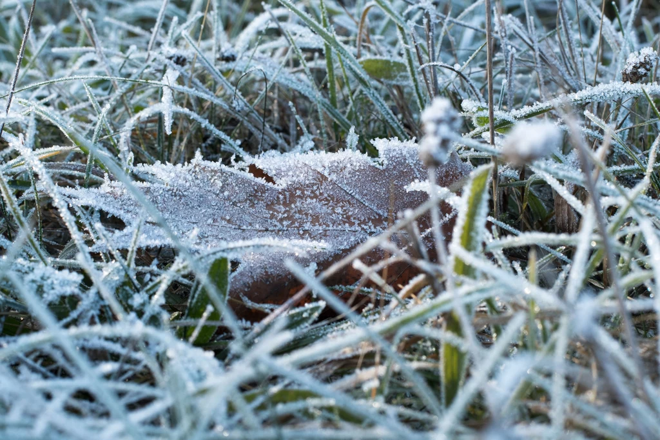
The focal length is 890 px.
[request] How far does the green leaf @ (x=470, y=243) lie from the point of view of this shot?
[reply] Somewhere near 22.4 centimeters.
